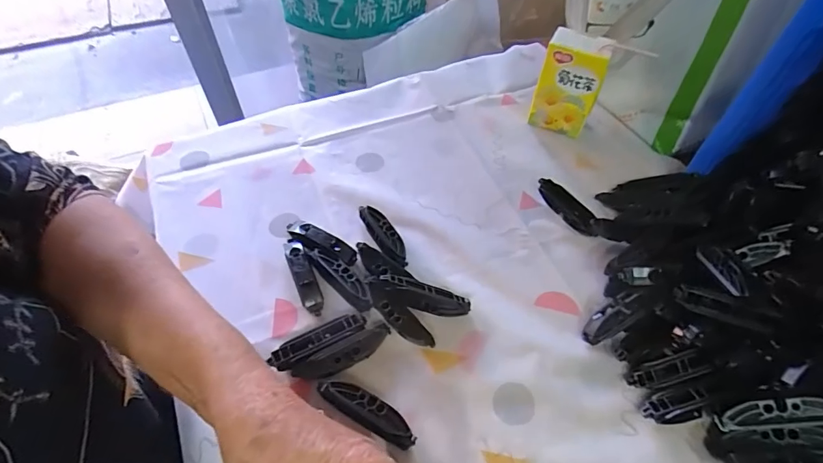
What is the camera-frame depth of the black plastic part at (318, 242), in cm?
41.3
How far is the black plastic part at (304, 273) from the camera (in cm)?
39.2
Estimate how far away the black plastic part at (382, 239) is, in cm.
42.0
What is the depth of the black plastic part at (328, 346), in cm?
34.7
